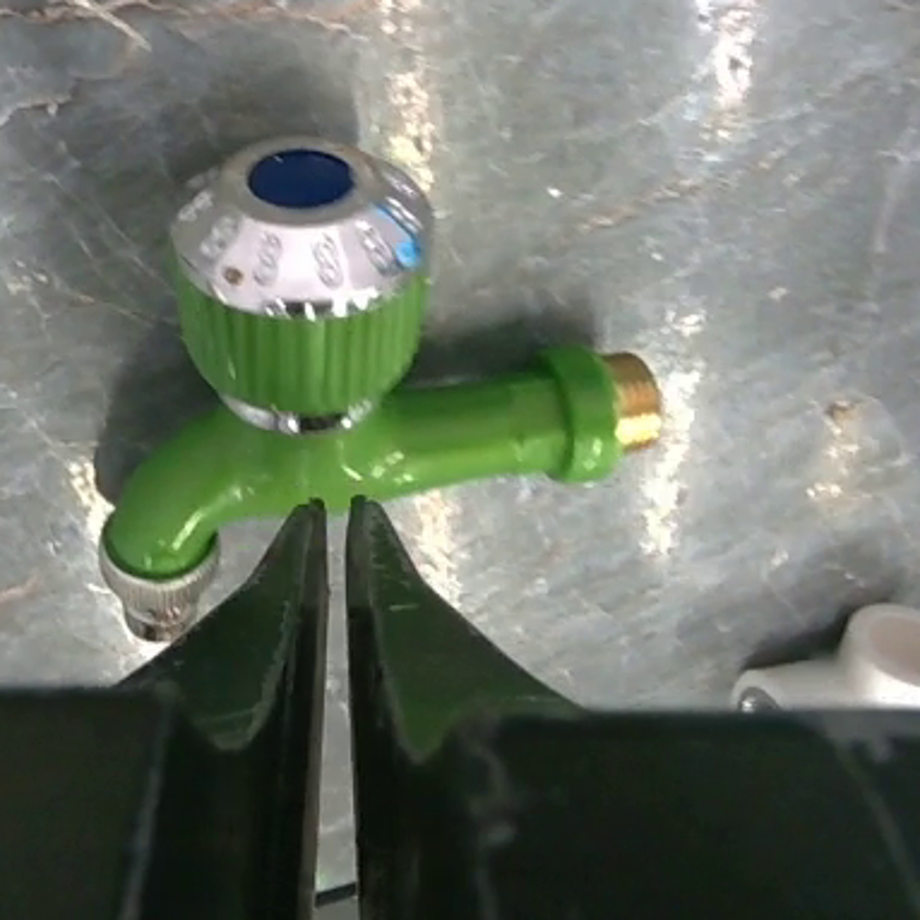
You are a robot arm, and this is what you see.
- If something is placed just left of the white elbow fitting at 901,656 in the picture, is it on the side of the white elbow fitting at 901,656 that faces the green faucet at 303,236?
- Yes.
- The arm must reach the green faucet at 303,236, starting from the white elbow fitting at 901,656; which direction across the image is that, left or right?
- Left.
